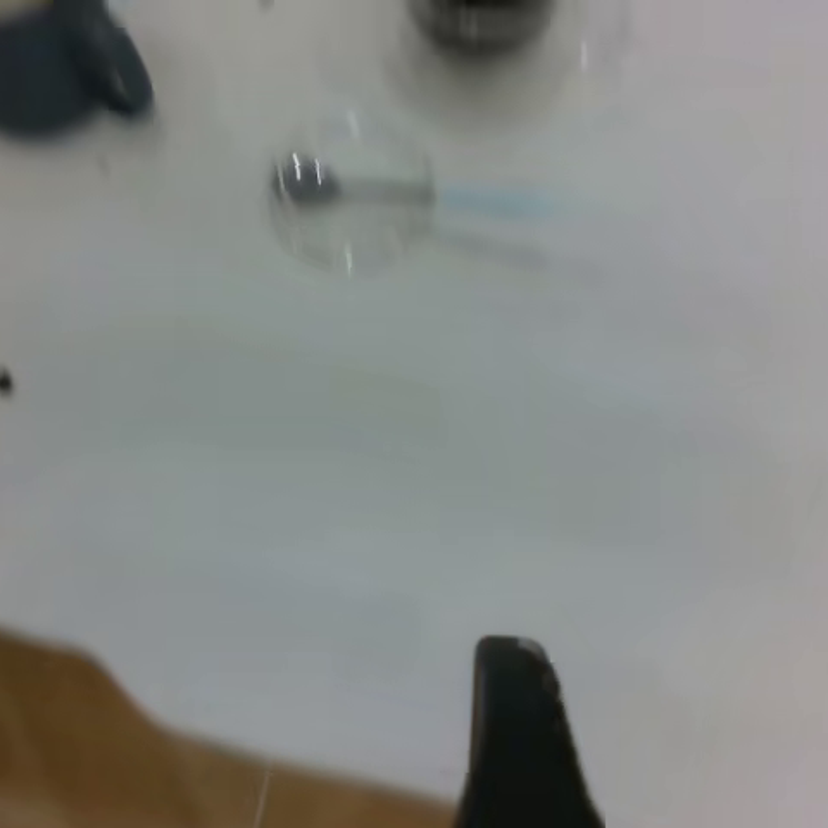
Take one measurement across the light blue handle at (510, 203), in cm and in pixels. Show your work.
True span ≈ 6.1 cm
Opposite edges: (437, 201), (557, 205)
Span in pixels = √((557 - 437)² + (205 - 201)²) = 120 px
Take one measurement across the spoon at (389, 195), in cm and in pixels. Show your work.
True span ≈ 12.7 cm
Opposite edges: (272, 175), (514, 217)
Span in pixels = √((514 - 272)² + (217 - 175)²) = 246 px
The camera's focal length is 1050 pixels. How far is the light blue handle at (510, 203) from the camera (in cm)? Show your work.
Distance = focal length × true span / span in pixels = 1050 × 6.1 / 120 = 53.4 cm
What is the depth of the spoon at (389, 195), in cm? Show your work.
Distance = focal length × true span / span in pixels = 1050 × 12.7 / 246 = 54.2 cm
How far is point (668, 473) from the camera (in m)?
0.480
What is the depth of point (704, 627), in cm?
45.3
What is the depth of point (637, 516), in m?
0.473
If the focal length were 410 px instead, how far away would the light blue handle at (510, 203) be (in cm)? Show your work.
Distance = focal length × true span / span in pixels = 410 × 6.1 / 120 = 20.8 cm
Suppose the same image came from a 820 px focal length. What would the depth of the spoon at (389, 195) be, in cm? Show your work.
Distance = focal length × true span / span in pixels = 820 × 12.7 / 246 = 42.3 cm
